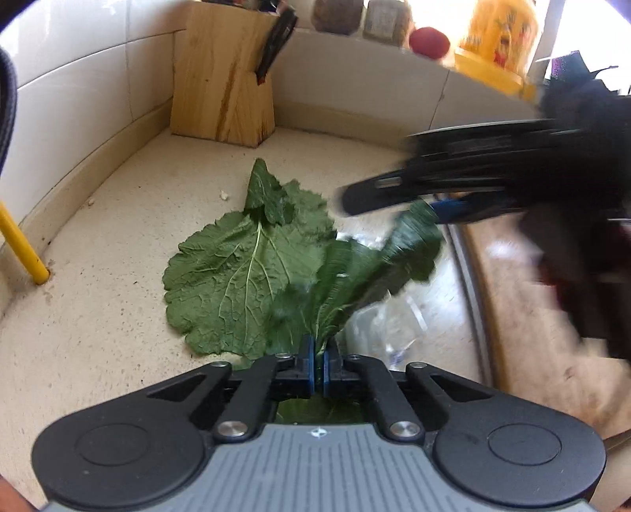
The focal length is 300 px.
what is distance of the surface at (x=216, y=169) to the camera 32.9 centimeters
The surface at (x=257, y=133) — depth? 36.8 centimeters
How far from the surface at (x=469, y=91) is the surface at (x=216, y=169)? 40.0 centimeters
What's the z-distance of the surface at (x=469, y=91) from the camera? 35.4 centimeters
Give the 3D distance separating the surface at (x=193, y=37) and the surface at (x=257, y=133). 17.3 centimeters
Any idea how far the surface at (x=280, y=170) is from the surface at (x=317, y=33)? 23.6 centimeters
